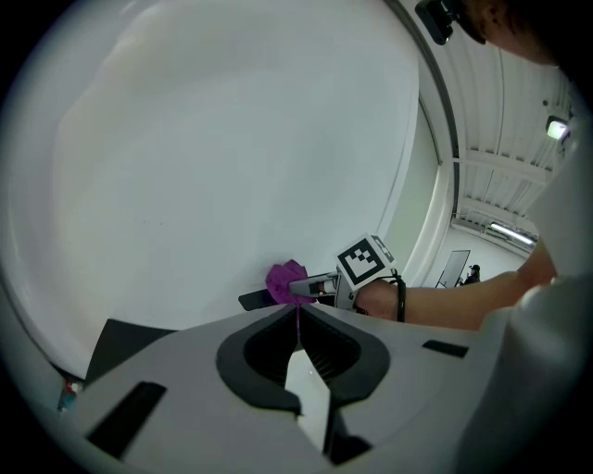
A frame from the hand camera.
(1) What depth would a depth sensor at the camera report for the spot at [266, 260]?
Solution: ~323 mm
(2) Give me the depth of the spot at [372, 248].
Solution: ~185 mm
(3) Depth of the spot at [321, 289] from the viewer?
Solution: ~230 mm
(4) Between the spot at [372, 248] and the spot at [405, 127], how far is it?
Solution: ~678 mm
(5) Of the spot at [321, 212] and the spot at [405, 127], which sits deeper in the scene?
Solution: the spot at [405, 127]
